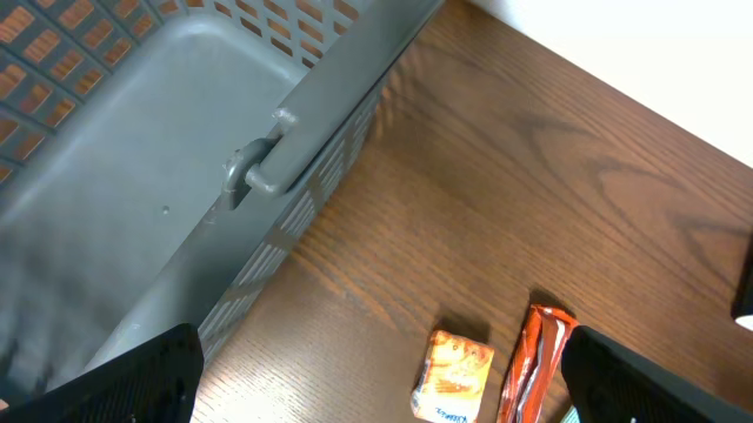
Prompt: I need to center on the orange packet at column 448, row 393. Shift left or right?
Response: Right.

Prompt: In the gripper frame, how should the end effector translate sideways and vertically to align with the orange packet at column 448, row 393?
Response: 5.9 cm right; 20.7 cm down.

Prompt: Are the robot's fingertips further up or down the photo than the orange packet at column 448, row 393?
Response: Up.

